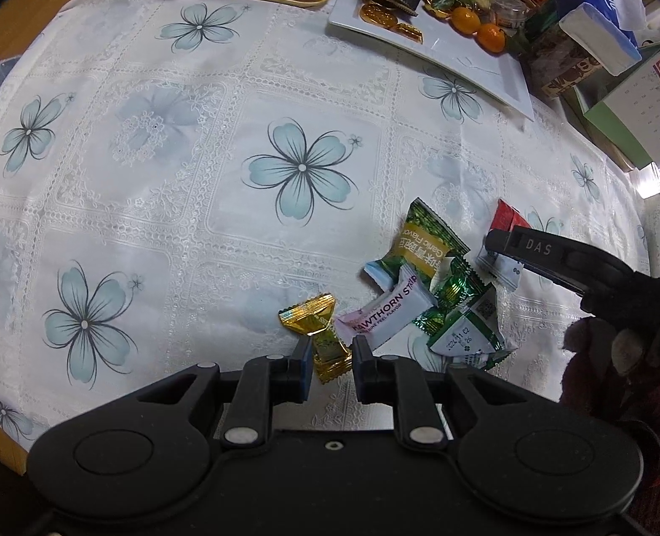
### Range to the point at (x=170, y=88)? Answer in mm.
195 millimeters

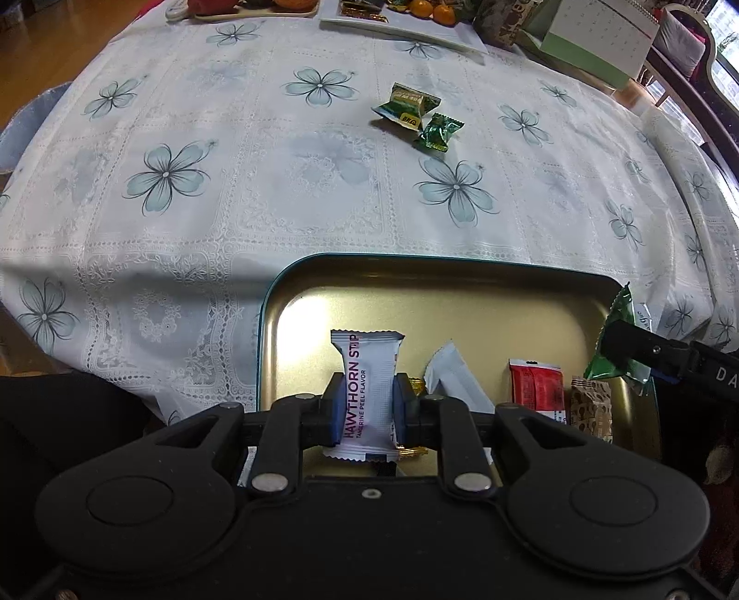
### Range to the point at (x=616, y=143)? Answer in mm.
428 millimeters

